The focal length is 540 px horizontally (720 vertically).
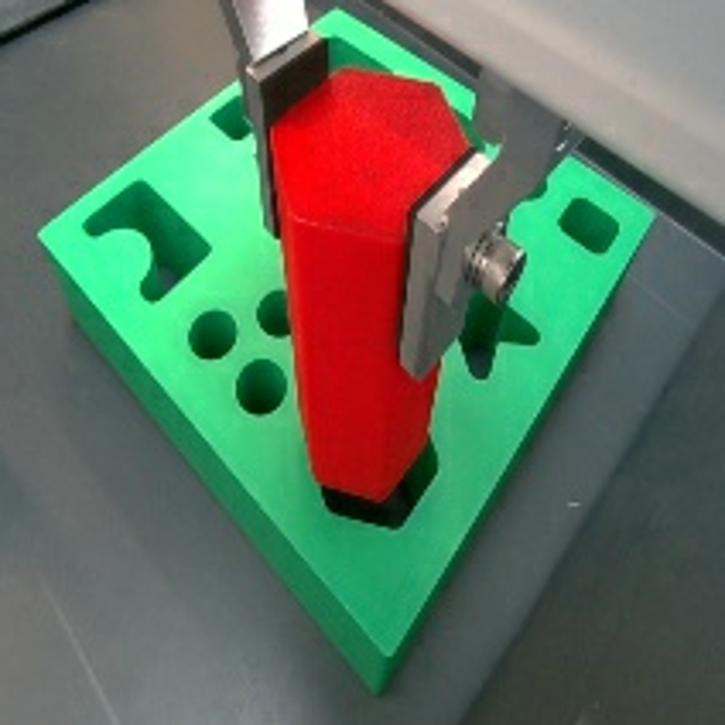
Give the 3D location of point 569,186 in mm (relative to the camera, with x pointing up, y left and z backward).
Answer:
(72, -113, -298)

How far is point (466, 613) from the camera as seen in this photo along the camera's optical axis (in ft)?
0.79

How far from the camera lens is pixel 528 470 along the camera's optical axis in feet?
0.90

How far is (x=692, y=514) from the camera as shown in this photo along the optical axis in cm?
22.4

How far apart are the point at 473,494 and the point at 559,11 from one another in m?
0.16

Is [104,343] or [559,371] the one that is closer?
[559,371]

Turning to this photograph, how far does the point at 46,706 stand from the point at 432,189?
8.58 inches

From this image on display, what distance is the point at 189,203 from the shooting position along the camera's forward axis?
10.85 inches

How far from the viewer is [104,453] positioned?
26.3cm

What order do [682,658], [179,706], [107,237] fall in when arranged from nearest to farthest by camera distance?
[682,658] → [179,706] → [107,237]

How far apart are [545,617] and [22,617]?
0.23 meters

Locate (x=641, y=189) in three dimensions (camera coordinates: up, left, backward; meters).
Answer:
(0.088, -0.188, -0.371)

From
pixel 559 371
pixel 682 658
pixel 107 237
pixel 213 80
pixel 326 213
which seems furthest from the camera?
pixel 213 80

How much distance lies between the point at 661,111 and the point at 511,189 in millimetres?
37

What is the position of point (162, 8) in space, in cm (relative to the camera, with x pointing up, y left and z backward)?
(22.9, 17.2, -45.0)

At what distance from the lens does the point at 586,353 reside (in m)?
0.31

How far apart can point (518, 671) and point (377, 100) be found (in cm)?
17.3

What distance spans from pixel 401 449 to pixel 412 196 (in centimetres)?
7.9

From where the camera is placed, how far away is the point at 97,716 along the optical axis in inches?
8.25

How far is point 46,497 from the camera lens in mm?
250

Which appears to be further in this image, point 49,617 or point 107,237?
point 107,237

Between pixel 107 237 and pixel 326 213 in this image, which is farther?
pixel 107 237

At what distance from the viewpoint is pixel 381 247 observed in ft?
0.39
